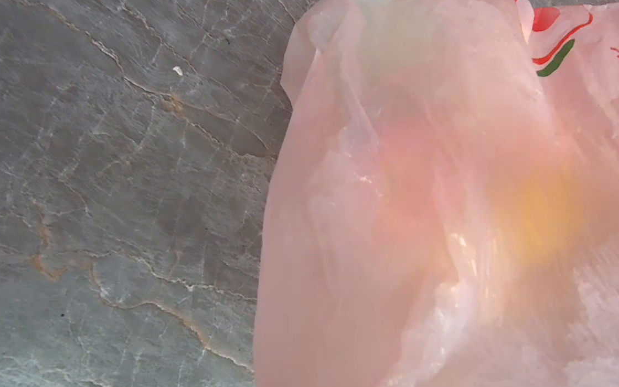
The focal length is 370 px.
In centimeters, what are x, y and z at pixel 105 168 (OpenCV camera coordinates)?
(-10.6, -1.1, 20.4)

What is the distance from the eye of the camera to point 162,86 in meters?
0.223

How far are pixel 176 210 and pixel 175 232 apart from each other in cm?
1.2

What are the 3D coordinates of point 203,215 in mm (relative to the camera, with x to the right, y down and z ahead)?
(-59, 12, 214)

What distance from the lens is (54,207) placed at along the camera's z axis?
0.630ft

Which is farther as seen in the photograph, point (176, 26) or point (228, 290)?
point (176, 26)

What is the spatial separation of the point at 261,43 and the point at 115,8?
0.271 feet

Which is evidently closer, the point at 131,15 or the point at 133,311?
the point at 133,311

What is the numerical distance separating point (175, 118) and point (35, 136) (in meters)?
0.066

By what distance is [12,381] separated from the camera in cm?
17.1

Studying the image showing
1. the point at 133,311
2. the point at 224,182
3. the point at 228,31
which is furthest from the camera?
the point at 228,31

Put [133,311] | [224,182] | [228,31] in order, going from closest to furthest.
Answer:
1. [133,311]
2. [224,182]
3. [228,31]

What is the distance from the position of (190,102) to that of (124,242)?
0.269 ft

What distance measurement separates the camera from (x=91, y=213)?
0.196 m

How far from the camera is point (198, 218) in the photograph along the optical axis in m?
0.213

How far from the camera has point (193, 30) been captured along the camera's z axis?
9.31 inches

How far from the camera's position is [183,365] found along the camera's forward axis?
0.194 meters

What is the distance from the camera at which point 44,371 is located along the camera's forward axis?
17.5 cm

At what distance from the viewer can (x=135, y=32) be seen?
0.738 feet

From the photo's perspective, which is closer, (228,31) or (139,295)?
(139,295)

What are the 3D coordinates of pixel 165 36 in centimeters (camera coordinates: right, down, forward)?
(-8.3, -8.5, 23.0)

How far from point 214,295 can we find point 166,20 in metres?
0.153

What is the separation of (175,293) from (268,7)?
0.591 ft
